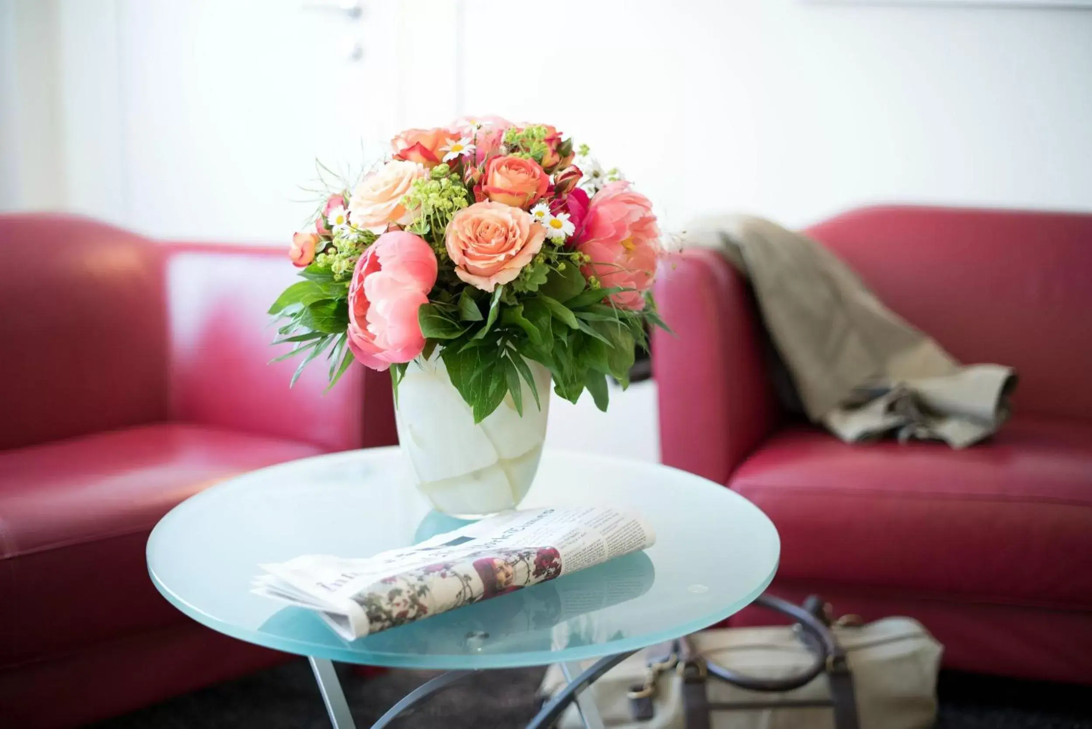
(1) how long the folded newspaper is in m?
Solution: 0.35 m
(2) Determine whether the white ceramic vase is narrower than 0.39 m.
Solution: Yes
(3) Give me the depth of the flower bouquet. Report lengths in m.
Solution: 1.48 m
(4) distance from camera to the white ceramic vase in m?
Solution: 1.54 m
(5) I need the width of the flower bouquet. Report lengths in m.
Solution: 0.36 m
